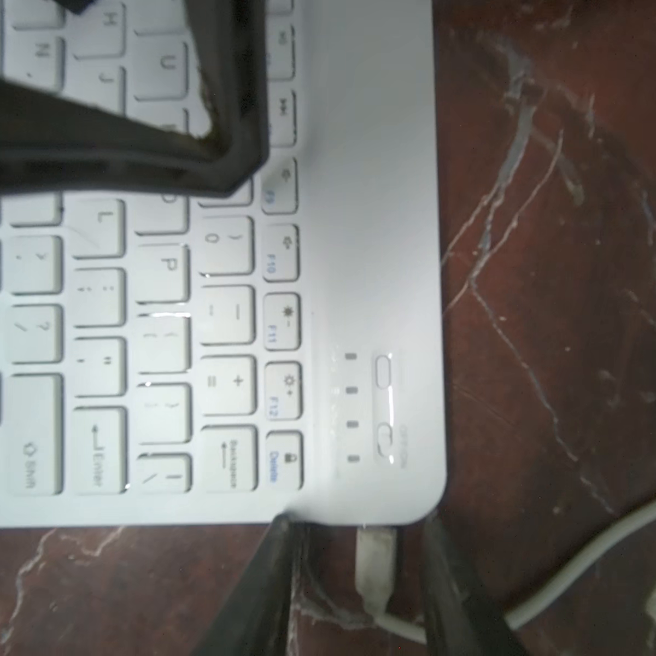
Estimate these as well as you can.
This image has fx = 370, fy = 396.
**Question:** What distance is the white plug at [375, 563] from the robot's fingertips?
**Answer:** 0.008 m

